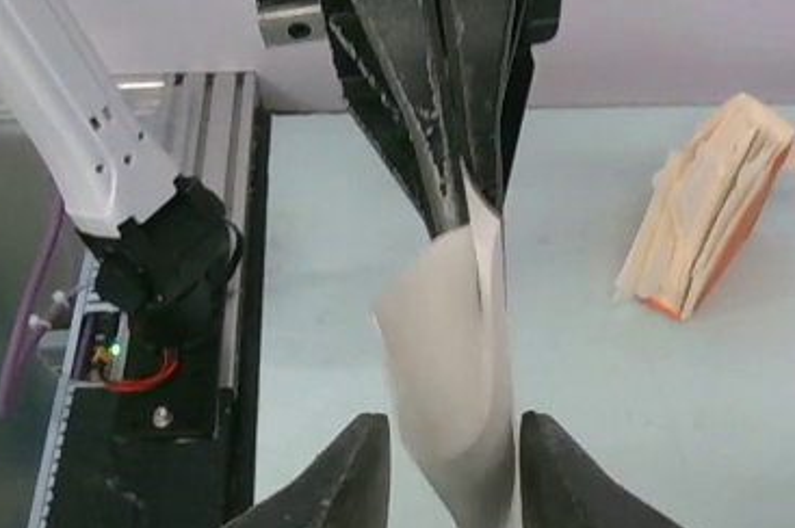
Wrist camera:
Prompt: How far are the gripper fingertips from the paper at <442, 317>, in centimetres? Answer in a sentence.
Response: It's 2.2 cm.

